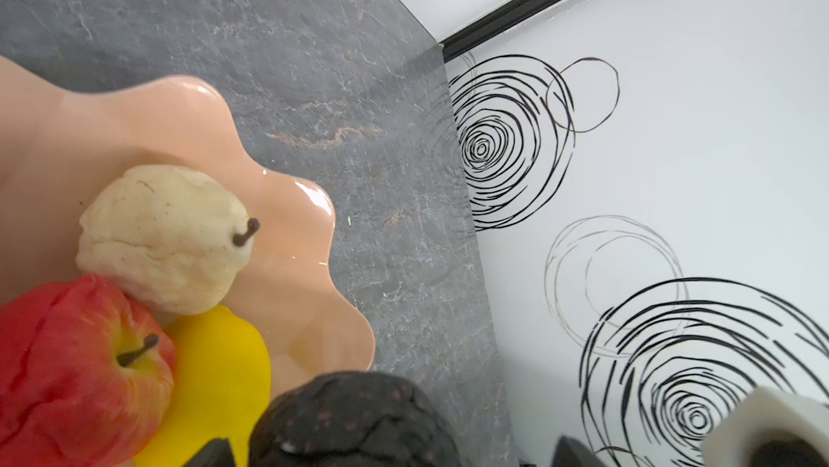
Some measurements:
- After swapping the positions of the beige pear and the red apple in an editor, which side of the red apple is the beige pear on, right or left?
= left
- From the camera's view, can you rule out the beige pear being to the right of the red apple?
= no
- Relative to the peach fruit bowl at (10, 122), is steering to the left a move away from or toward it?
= toward
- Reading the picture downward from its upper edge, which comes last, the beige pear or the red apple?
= the red apple
